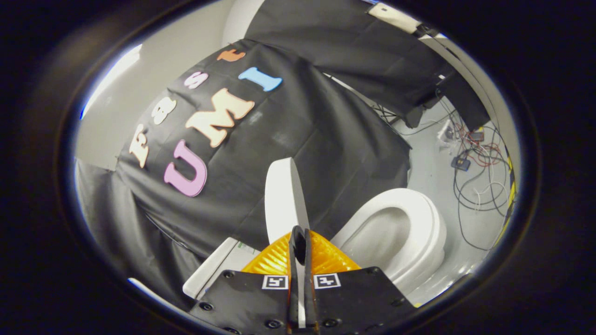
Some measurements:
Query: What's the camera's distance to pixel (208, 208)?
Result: 69 cm
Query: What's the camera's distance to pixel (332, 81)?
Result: 94 cm
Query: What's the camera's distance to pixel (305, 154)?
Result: 83 cm
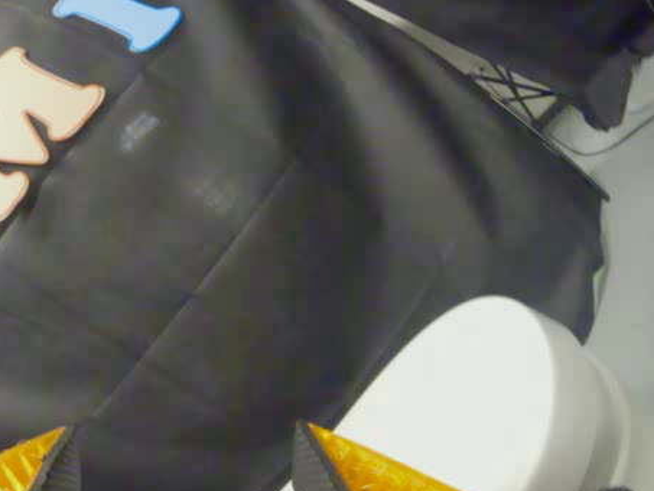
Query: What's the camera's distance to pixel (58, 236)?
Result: 74 cm
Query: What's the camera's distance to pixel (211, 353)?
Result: 78 cm
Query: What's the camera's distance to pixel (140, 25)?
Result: 84 cm
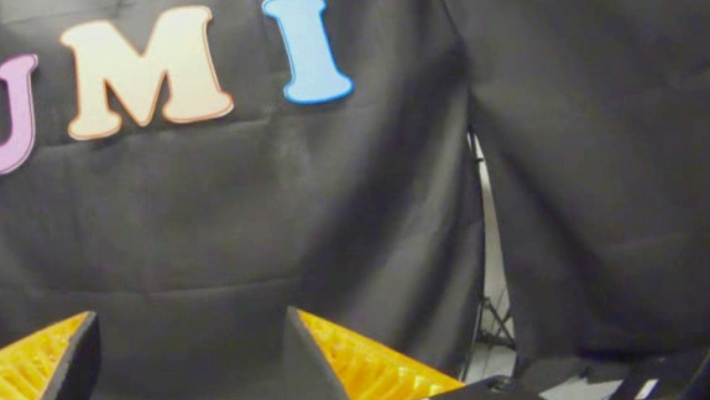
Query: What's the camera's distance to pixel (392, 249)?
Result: 89 cm
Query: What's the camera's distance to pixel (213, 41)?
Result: 77 cm
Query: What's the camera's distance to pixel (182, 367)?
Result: 76 cm
